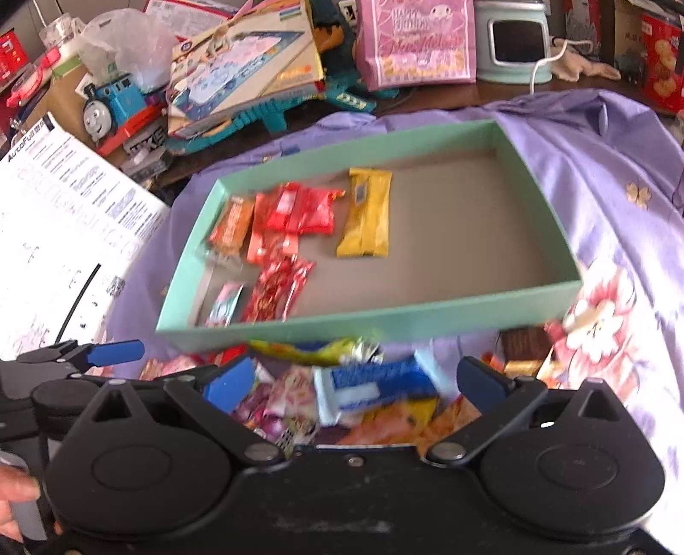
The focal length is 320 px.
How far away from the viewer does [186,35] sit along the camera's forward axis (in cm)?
54.5

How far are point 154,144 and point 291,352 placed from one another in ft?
2.446

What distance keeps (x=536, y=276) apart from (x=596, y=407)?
0.220m

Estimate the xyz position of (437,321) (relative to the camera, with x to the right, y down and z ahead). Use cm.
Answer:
(6.2, 2.9, 22.8)

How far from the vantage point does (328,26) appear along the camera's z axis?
1.639ft

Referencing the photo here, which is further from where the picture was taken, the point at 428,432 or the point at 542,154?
the point at 542,154

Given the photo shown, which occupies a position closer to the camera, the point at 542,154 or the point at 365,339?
the point at 365,339

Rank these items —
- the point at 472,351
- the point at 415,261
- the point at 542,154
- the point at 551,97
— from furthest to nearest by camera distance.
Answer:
the point at 551,97
the point at 542,154
the point at 415,261
the point at 472,351

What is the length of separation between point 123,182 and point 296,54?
473 mm

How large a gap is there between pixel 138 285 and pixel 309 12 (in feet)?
1.906

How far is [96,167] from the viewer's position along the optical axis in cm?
51.2

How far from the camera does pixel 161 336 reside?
276mm

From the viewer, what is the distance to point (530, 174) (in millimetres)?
258

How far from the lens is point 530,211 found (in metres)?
0.276

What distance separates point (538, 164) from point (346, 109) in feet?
1.124

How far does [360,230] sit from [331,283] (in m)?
0.063

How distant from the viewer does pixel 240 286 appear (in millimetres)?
327

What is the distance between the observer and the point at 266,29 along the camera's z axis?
1.438 feet

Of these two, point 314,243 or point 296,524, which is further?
point 314,243

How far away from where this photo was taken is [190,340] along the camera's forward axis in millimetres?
275

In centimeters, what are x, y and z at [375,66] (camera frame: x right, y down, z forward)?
(3.6, -35.9, 43.9)

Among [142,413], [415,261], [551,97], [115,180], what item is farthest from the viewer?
[115,180]

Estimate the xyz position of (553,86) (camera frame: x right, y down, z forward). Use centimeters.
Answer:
(38.8, -38.4, 43.8)
